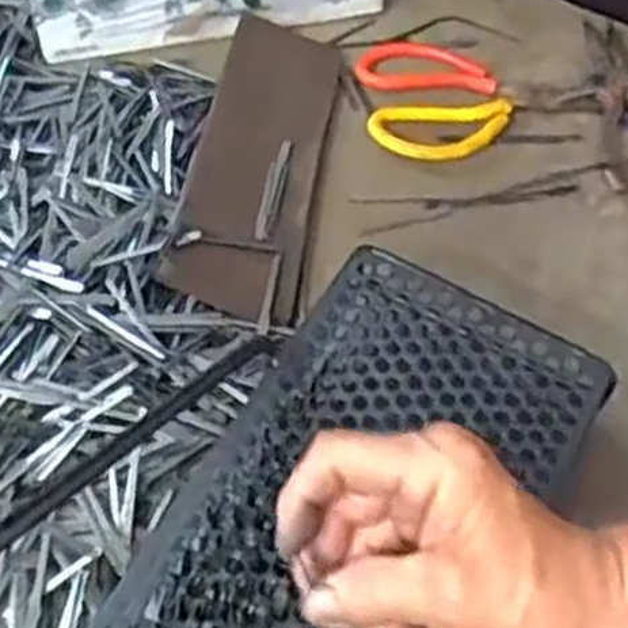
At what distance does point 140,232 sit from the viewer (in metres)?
0.601

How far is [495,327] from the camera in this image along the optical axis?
20.51 inches

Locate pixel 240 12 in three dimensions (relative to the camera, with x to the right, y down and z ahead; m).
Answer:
(-0.056, -0.234, 0.737)

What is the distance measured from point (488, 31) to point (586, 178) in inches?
6.84

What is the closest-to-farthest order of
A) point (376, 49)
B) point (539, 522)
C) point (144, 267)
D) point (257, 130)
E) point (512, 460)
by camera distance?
point (539, 522) → point (512, 460) → point (144, 267) → point (257, 130) → point (376, 49)

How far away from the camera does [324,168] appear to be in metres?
0.667

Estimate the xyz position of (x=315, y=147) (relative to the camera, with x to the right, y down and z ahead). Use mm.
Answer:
(1, -115, 667)

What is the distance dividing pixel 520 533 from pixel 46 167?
1.353ft

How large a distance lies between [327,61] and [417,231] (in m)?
0.172

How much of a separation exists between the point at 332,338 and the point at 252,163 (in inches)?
7.24

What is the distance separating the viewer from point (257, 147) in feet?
2.157

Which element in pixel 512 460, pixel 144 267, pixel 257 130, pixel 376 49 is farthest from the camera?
pixel 376 49

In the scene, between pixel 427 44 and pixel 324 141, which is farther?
pixel 427 44

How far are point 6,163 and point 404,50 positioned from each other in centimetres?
31.3

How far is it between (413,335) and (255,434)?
0.100m

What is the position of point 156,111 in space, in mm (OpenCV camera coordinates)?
(-114, -146, 690)

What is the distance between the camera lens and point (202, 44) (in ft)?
2.467

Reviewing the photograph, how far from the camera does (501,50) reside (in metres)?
0.757

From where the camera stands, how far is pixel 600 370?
516mm

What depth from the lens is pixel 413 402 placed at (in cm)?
49.6

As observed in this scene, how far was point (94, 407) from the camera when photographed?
21.23 inches

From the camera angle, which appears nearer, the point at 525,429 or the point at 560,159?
the point at 525,429

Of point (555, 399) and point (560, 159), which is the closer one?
point (555, 399)
